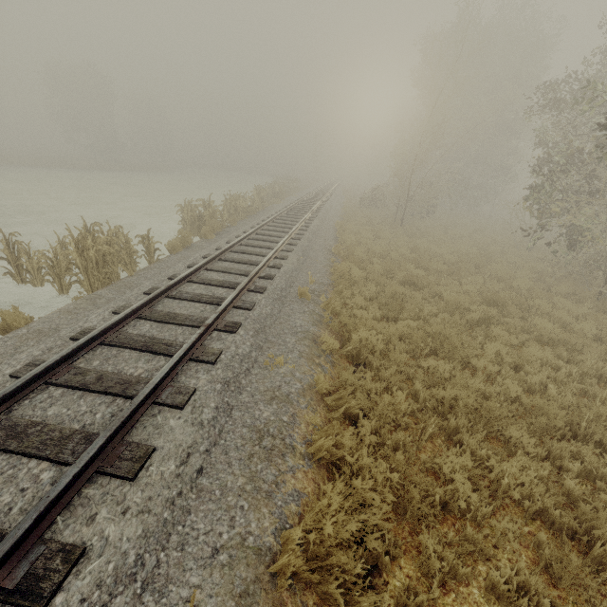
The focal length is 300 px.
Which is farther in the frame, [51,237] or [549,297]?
[51,237]

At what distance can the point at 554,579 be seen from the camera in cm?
322

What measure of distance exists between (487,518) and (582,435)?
2609 mm

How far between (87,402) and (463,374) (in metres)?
6.34

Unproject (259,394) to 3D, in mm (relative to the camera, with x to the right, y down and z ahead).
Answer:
(-665, 1366, 4578)

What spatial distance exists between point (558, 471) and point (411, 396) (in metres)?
2.25

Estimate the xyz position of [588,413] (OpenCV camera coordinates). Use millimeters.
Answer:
(4596, 1767, 4895)

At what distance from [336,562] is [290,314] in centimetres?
479

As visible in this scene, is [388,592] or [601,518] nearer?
[388,592]

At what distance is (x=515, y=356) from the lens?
675 centimetres

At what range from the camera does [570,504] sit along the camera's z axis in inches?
159

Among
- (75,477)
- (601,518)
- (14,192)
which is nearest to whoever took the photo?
(75,477)

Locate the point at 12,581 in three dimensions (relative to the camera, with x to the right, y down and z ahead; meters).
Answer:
(-2.16, 2.06, 2.25)

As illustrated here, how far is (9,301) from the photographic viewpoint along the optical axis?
25.8 feet

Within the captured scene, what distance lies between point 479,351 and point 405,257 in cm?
802

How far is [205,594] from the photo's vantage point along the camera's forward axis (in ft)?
8.06

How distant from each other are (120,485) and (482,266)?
14.5 meters

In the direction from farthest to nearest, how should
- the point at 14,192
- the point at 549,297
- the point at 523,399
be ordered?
the point at 14,192 > the point at 549,297 > the point at 523,399

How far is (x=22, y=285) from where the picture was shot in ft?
27.5

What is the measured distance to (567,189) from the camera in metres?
11.5

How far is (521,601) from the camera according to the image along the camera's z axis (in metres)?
2.85

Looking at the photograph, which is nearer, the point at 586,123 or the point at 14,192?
the point at 586,123
